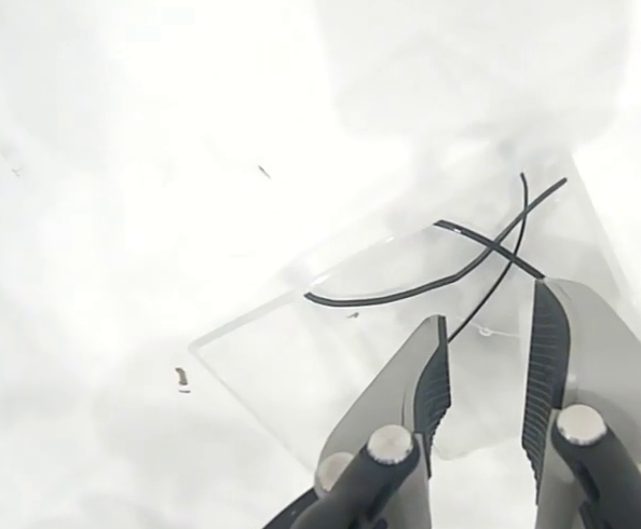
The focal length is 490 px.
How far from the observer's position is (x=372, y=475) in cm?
7.9

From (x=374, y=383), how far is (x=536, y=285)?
0.147ft

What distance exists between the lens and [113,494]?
0.835 feet

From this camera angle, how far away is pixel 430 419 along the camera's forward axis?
99 millimetres

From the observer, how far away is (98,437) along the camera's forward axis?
0.236 metres

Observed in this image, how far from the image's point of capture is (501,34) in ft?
0.344

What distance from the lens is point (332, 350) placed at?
0.542 feet

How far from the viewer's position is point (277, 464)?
20.4 centimetres

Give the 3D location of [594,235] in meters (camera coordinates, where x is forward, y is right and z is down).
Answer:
(0.112, 0.070, -0.008)

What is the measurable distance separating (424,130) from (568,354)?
6.6 centimetres

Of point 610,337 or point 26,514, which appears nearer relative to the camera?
point 610,337

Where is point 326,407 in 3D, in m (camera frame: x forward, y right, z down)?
(0.179, 0.003, 0.052)

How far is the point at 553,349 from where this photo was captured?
0.298 ft

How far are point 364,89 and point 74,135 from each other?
0.280ft

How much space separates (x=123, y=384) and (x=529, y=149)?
17.5cm

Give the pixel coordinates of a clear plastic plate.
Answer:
(262, 344)

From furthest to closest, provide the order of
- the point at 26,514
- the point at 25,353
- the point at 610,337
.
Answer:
the point at 26,514 → the point at 25,353 → the point at 610,337

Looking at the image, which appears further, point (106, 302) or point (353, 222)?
point (106, 302)
